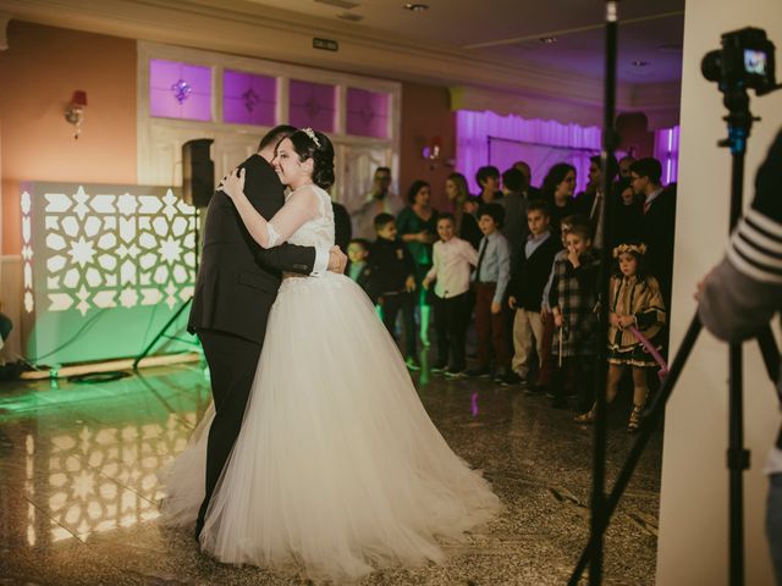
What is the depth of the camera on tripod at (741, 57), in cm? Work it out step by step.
Opposite edges: (700, 61), (775, 61)
Real size ≈ 15.7 cm
Apparent size = 775 − 700 = 75 px
Focal length ≈ 790 px
Distance = focal length × real size ÷ apparent size = 790 × 15.7 ÷ 75 = 165.4 cm
